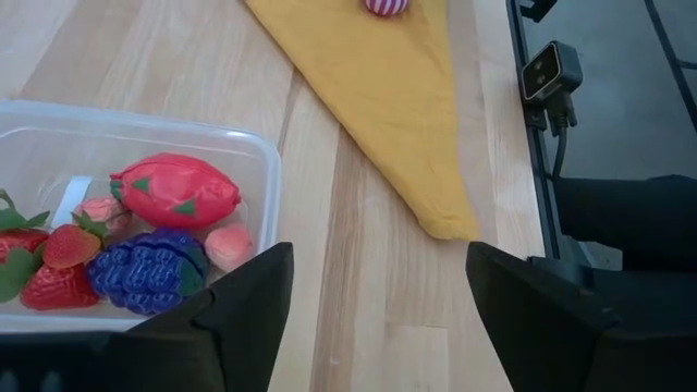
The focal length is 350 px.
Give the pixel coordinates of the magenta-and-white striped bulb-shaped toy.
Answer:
(386, 5)

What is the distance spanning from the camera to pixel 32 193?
0.742 feet

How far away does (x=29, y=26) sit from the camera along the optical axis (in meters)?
0.275

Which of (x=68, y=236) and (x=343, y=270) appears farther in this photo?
(x=343, y=270)

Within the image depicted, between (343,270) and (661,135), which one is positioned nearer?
(343,270)

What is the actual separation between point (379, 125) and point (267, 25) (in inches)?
5.51

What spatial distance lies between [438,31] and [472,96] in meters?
0.082

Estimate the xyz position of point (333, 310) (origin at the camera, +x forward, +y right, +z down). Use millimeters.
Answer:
(236, -12, 75)

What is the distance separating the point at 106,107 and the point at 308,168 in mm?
158

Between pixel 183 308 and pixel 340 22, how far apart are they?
1.108 feet

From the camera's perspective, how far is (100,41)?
0.283 m

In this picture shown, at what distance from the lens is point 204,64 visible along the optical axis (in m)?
0.296

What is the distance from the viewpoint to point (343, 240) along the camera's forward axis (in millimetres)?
258

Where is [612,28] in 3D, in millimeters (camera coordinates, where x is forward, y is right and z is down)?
(1987, 1491, -970)

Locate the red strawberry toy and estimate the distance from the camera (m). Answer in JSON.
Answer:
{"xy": [59, 289], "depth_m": 0.186}

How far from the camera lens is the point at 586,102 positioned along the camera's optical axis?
1.667 metres

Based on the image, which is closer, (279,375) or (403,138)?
(279,375)

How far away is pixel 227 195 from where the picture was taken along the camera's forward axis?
21.4 centimetres

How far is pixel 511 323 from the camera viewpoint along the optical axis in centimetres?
8.3
